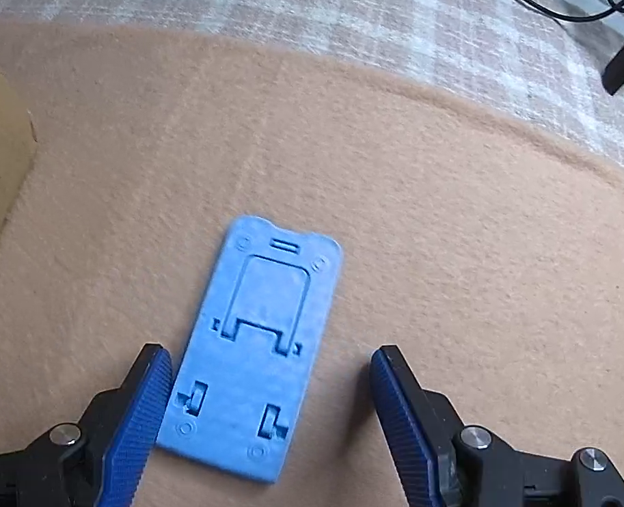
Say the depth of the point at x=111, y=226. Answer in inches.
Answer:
5.1 in
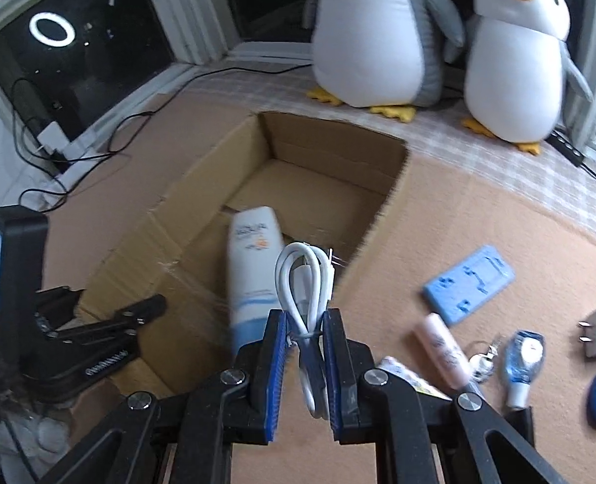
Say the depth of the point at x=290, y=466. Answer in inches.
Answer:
6.4 in
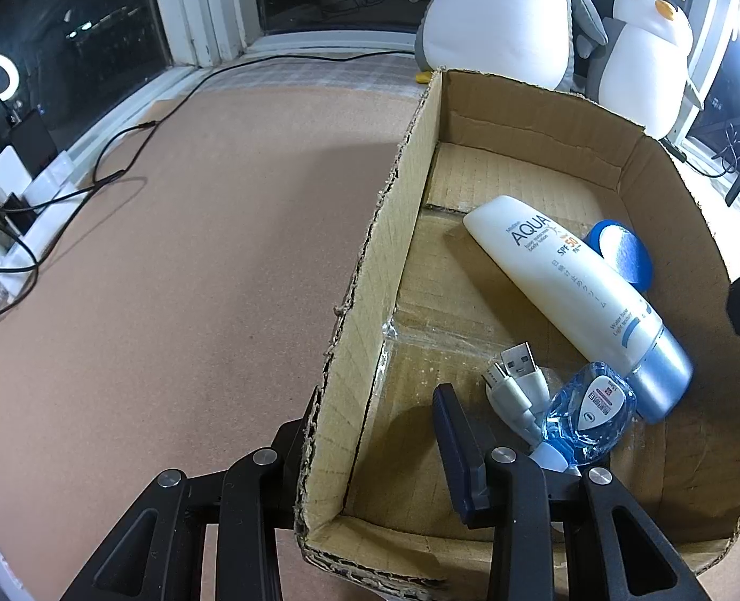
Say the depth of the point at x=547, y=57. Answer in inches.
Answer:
8.7 in
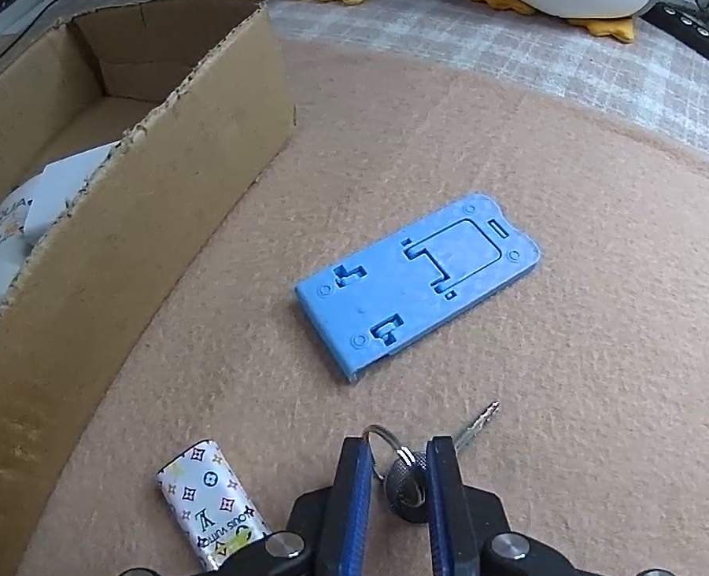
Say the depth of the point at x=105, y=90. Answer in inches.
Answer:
10.0 in
